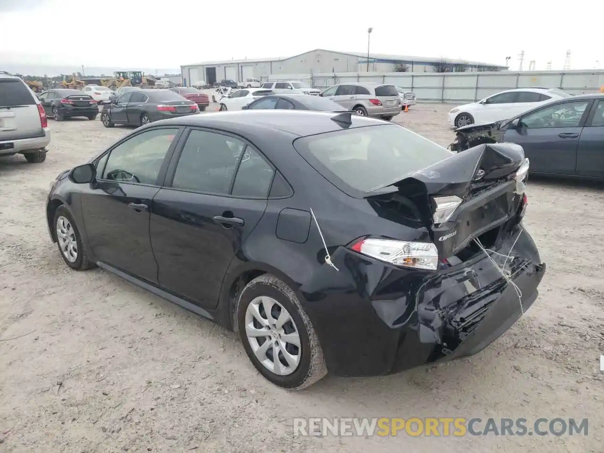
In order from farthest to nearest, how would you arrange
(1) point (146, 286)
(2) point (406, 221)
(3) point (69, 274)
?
1. (3) point (69, 274)
2. (1) point (146, 286)
3. (2) point (406, 221)

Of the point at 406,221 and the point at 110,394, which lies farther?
the point at 110,394

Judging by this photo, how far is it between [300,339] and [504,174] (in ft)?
5.07

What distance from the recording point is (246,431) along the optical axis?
2670mm

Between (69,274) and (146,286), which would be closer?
(146,286)

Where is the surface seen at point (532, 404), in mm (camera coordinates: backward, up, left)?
(-2814, -1061, -1373)

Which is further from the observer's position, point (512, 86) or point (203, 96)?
point (512, 86)

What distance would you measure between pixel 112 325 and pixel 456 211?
9.33 feet

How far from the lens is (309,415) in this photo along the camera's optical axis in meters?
2.80

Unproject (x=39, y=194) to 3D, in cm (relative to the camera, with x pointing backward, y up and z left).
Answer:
(-830, 56, 462)

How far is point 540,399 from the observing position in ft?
9.36

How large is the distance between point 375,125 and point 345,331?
5.84 ft

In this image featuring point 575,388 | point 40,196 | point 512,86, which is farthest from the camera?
point 512,86

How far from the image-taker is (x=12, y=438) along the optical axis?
2654mm

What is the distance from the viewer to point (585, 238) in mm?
5637

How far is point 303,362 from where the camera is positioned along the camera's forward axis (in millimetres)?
2791

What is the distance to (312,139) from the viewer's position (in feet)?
10.2

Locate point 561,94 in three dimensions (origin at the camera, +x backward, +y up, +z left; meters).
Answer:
(-15.98, 4.46, -8.78)

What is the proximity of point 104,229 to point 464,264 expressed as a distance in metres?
3.09

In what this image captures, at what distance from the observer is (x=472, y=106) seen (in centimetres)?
1678

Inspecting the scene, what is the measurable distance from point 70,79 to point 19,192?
52631mm

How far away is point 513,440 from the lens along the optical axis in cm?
256

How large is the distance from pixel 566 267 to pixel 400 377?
8.72 ft
